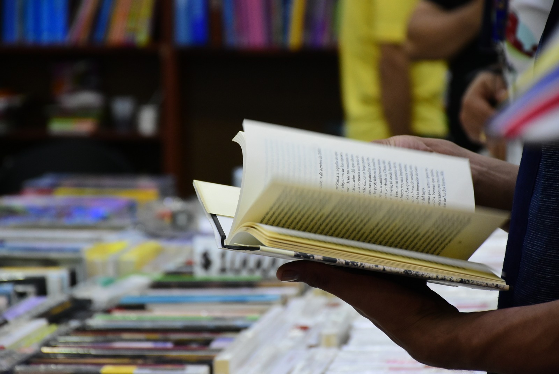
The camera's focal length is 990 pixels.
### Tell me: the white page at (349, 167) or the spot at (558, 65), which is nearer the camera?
The spot at (558, 65)

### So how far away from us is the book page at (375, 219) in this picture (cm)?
Roughly 78.5 cm

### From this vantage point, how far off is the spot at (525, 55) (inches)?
Roughly 45.0 in

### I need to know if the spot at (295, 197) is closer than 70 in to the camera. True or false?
True

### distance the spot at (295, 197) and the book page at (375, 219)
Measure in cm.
Roughly 7.3 cm

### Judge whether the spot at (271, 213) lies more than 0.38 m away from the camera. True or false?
True

